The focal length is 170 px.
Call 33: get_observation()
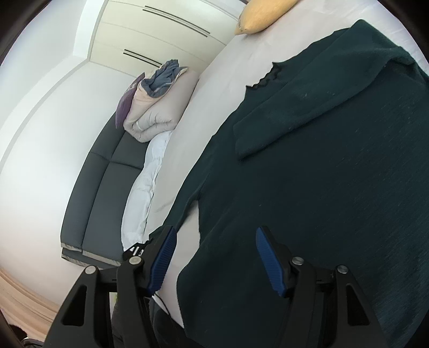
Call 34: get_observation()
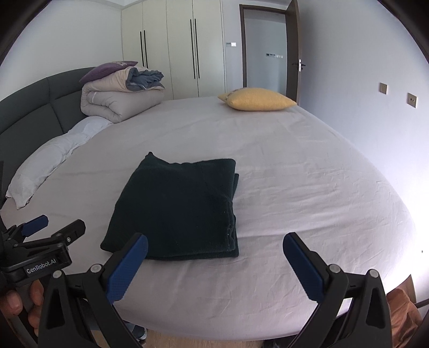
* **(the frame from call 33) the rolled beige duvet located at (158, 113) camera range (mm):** 1083
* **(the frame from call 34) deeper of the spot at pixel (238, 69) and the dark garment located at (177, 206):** spot at pixel (238, 69)
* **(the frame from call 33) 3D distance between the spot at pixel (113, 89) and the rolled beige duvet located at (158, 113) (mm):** 1478
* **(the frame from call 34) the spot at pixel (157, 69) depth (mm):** 1853
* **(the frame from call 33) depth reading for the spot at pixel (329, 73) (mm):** 138
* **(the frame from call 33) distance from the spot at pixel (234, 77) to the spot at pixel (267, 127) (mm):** 370
